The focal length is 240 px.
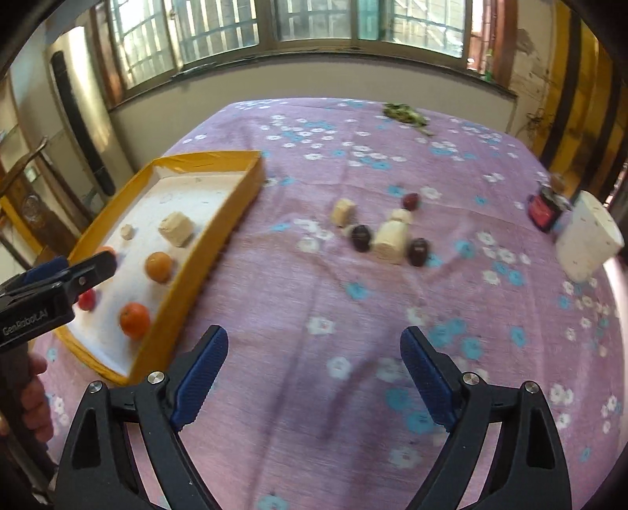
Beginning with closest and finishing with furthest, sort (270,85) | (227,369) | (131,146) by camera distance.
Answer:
1. (227,369)
2. (270,85)
3. (131,146)

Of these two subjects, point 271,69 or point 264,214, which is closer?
point 264,214

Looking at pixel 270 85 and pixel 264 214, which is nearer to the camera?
pixel 264 214

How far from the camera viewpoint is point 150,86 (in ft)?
3.466

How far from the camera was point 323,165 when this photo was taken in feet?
1.088

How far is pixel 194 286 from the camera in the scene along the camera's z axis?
7.89 inches

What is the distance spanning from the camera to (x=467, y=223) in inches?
9.93

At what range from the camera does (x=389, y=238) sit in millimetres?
205

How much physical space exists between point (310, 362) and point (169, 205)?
0.295m

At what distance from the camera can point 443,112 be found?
0.941 m

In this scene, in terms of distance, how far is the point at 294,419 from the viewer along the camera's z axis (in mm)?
146

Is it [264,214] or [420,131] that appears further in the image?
[420,131]

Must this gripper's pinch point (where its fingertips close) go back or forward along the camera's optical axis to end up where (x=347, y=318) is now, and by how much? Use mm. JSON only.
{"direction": "forward", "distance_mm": 64}

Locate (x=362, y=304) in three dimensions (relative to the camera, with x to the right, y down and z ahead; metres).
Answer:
(0.043, 0.036, 0.200)

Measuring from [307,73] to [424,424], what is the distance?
1.350m

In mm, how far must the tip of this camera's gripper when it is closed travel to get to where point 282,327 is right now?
70

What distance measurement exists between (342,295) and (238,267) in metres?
0.105

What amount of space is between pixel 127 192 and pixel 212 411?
354mm

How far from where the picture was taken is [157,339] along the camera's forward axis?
0.156m

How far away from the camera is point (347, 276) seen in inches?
8.47

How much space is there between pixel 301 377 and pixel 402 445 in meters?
0.094

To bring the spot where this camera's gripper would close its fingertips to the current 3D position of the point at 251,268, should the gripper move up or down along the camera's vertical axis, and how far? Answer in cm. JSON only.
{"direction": "up", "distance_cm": 3.0}

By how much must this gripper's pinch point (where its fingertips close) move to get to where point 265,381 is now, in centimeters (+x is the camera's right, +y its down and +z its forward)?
(-3.6, 5.4, 3.5)

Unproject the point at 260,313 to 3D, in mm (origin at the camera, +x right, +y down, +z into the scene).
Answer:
(-44, 44, 201)

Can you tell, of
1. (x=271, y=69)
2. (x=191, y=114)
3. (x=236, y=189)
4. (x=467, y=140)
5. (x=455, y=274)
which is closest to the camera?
(x=455, y=274)

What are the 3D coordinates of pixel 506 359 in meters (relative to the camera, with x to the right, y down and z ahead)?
(0.177, 0.088, 0.152)

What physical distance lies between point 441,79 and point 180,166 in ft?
4.037
